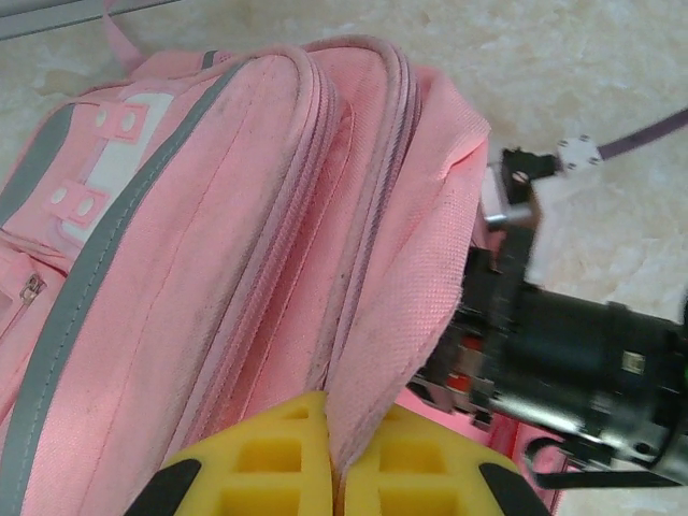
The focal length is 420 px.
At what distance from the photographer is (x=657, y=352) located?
147 millimetres

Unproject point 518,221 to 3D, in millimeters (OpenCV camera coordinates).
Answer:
(86, -19, 199)

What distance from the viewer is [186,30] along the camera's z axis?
41.6 centimetres

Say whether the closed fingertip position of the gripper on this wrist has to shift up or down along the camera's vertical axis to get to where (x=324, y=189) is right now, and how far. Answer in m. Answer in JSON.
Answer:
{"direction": "up", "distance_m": 0.058}

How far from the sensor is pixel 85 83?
39.7 cm

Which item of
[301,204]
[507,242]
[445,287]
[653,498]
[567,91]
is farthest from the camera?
[567,91]

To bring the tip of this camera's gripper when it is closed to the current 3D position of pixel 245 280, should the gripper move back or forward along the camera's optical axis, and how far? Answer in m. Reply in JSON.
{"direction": "forward", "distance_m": 0.035}

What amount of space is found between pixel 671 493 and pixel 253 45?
59.5 cm

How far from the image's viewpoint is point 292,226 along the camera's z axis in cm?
13.5

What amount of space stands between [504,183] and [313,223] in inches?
4.41

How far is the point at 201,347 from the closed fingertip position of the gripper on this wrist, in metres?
0.05

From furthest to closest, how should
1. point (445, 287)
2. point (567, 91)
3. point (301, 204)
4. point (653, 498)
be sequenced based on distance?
point (567, 91), point (653, 498), point (301, 204), point (445, 287)

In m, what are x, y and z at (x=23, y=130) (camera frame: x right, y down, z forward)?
(-0.288, -0.120, 0.383)

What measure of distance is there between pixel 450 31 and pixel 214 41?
24.7 centimetres

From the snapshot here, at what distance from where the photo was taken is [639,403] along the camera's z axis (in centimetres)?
14.2

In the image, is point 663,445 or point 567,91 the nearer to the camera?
point 663,445

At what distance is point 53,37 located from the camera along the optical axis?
400mm

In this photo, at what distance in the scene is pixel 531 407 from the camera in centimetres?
15.8

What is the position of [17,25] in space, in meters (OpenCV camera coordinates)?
(-0.305, -0.226, 0.401)

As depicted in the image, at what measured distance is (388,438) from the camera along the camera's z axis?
0.07 metres

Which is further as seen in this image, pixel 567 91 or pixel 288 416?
pixel 567 91

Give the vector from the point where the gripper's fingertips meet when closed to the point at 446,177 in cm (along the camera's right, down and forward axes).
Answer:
(2.4, -5.3, 0.0)

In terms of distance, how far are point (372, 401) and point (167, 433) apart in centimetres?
8.1

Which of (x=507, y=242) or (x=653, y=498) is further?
(x=653, y=498)

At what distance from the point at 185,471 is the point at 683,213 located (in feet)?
1.82

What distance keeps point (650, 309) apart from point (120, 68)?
0.58 m

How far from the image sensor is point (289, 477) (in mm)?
60
